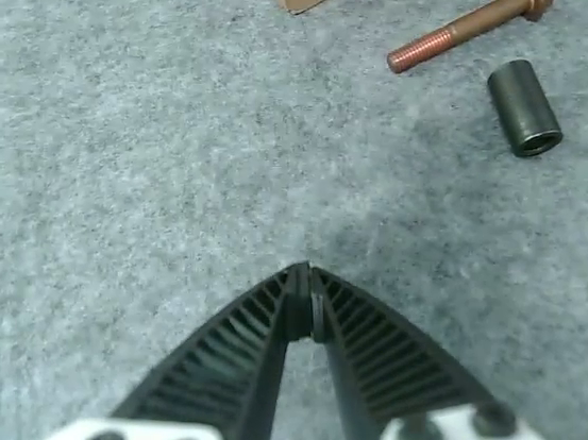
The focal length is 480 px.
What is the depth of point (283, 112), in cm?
20.7
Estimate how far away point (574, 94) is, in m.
0.196
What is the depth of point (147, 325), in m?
0.174
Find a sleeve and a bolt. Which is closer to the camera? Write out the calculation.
Sleeve: at (523, 107), depth ≈ 18.0 cm
Bolt: at (473, 21), depth ≈ 20.5 cm
Comparison: 18.0 < 20.5
Closer to the camera: sleeve
